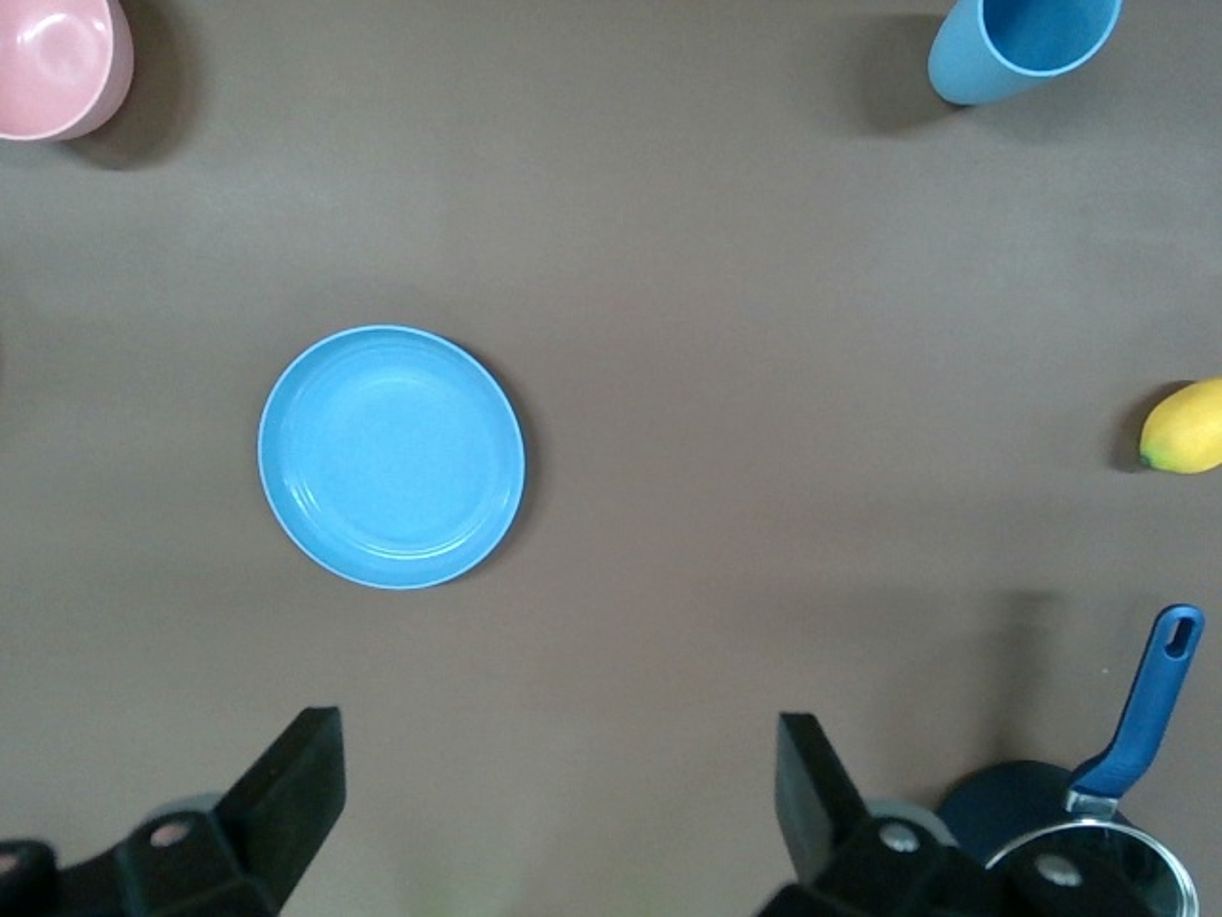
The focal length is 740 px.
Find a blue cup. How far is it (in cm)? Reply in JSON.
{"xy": [1024, 48], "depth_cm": 48.3}
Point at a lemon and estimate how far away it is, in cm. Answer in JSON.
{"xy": [1184, 421], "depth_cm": 51.3}
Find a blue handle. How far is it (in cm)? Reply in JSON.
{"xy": [1137, 730], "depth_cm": 50.4}
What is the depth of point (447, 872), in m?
0.638
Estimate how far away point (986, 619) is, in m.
0.585
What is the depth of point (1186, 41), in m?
0.501
